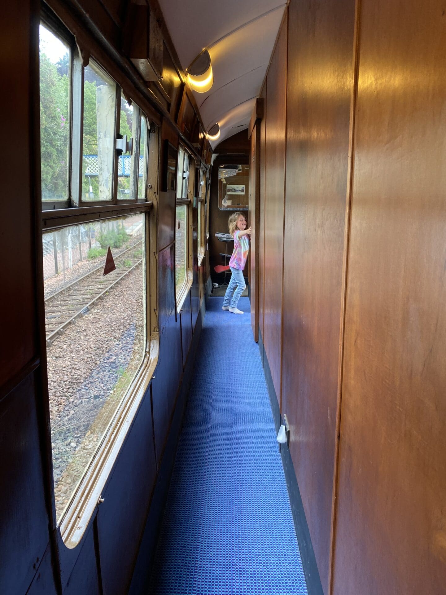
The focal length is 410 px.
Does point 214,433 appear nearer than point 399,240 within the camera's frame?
No

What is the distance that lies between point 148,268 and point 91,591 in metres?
1.82

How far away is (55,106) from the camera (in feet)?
4.16

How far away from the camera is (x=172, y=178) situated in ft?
10.4

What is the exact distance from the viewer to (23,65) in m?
0.86

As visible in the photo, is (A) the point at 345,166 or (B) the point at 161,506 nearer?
(A) the point at 345,166

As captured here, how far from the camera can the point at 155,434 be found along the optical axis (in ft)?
8.48

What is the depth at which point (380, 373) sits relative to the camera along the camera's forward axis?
1.06m

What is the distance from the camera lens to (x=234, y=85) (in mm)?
4715

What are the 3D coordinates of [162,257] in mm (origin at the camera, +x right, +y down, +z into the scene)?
(-446, -291, 3025)

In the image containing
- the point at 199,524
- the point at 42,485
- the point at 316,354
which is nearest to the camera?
the point at 42,485

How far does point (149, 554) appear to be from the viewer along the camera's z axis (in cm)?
223

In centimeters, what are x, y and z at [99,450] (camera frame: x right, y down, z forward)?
(-53, 65, 175)

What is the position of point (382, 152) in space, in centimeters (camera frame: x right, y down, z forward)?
(40, -36, 103)

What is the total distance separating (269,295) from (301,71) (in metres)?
2.16

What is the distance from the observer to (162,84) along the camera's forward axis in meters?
2.32

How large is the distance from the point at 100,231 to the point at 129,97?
676mm

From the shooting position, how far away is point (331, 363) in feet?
5.20

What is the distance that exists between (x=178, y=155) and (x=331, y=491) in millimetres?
3143

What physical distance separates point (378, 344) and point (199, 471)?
2446 millimetres

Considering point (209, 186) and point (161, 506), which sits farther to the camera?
point (209, 186)

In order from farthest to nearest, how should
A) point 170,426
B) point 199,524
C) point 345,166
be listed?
point 170,426, point 199,524, point 345,166

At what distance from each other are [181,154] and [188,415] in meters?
2.72
